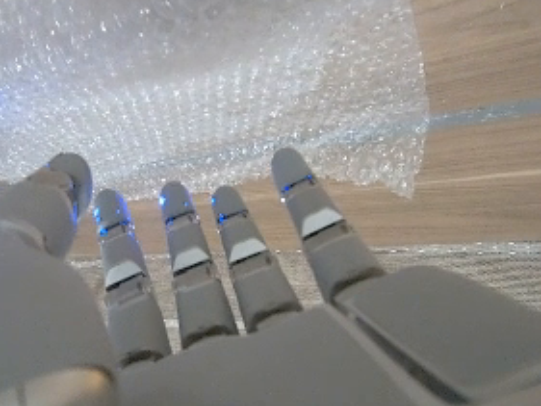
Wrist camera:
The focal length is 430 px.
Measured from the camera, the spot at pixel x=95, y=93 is 30.2 centimeters away.
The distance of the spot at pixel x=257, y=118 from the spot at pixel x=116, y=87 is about 10.6 centimeters.
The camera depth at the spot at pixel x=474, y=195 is 47.4 centimeters.
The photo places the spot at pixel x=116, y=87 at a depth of 30.0 centimeters.
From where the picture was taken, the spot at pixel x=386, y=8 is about 26.5 centimeters away.
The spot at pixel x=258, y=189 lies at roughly 46.9 centimeters from the camera.
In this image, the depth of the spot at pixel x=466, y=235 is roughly 56.6 centimeters.
